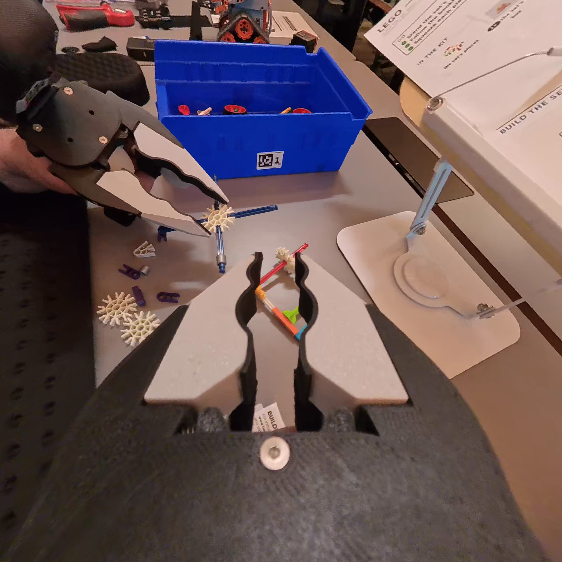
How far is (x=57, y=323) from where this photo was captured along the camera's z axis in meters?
0.240

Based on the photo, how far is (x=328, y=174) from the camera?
435mm

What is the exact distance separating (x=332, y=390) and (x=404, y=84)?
1.048ft

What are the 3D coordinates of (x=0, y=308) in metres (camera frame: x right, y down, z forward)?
(-0.271, 0.027, 0.241)

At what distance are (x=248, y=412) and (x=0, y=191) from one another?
357mm

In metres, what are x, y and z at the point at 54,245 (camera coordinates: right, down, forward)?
(-0.254, -0.040, 0.280)

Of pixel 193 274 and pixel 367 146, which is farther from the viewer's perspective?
pixel 367 146

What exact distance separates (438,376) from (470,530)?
34mm

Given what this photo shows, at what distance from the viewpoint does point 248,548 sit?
0.039 metres

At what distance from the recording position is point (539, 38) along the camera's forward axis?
0.198 m

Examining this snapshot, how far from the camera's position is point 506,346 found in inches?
12.07

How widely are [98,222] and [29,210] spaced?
0.069 m

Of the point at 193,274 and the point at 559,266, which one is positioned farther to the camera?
the point at 193,274

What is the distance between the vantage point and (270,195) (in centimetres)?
39.1

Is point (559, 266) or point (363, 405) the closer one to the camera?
point (363, 405)

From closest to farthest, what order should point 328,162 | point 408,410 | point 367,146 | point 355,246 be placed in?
point 408,410, point 355,246, point 328,162, point 367,146

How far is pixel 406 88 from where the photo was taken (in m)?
0.256

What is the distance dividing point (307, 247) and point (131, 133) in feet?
0.756

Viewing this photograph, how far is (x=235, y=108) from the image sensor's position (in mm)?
463

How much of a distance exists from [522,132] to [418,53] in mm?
137

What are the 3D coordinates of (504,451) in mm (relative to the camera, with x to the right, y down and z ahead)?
(221, 169, 252)

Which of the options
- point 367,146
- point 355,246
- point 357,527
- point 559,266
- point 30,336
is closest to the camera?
point 357,527

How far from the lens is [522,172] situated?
17.5 cm
